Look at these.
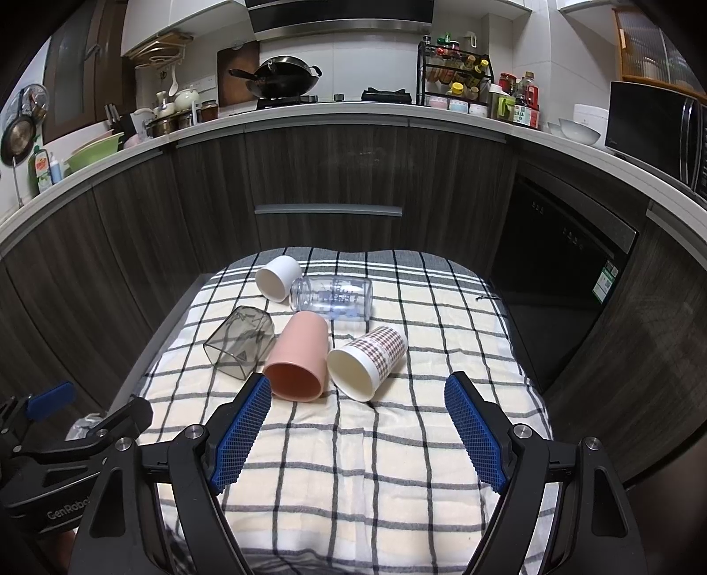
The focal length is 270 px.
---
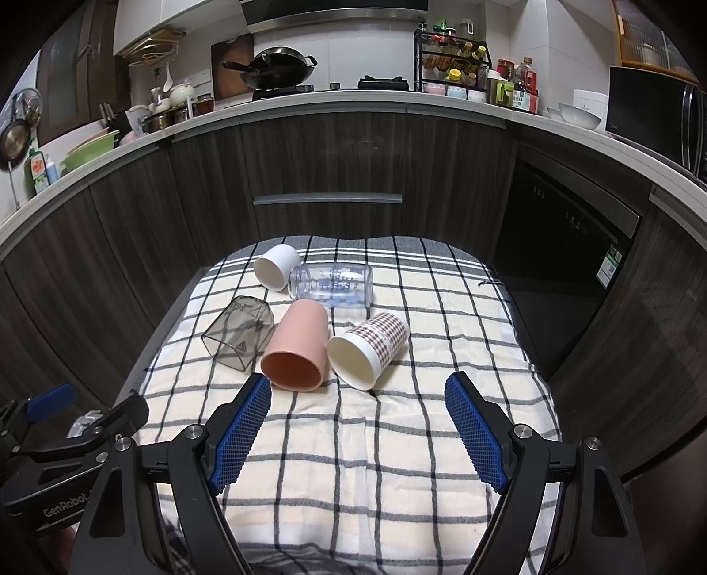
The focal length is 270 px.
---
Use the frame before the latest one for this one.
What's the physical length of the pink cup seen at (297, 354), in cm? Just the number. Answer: 12.0
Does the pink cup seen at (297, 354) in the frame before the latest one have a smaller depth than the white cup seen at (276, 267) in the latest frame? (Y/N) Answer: Y
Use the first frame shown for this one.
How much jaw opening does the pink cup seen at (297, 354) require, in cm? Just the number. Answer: 6.7
